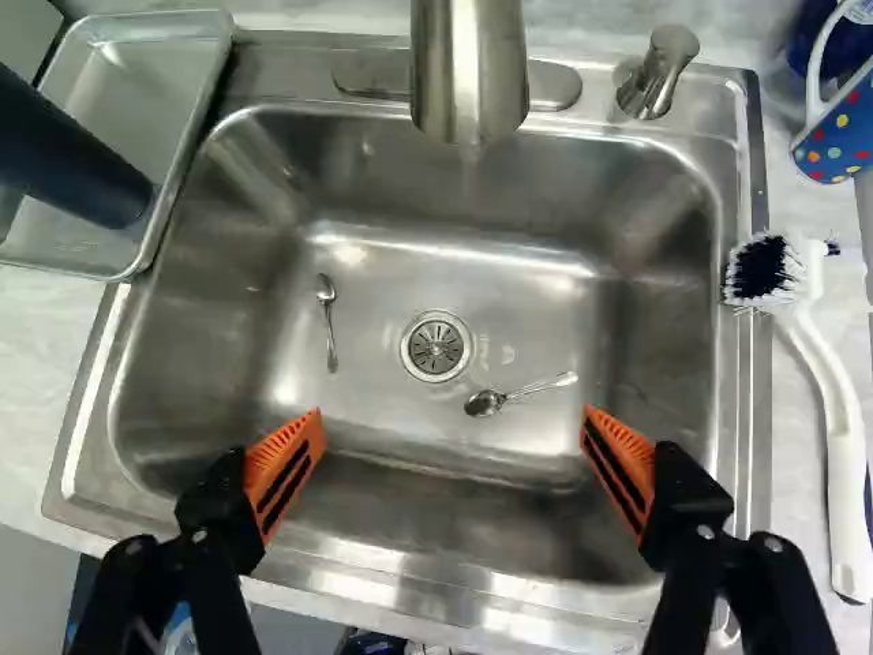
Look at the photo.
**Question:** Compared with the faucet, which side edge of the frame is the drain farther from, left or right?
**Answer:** right

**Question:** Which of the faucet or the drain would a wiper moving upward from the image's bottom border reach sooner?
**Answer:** the drain

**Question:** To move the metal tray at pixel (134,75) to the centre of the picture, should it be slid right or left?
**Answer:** right

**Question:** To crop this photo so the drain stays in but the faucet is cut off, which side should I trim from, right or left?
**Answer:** right

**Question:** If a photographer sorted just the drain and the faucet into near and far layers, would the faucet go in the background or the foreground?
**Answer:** the foreground

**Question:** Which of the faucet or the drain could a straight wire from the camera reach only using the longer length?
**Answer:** the drain

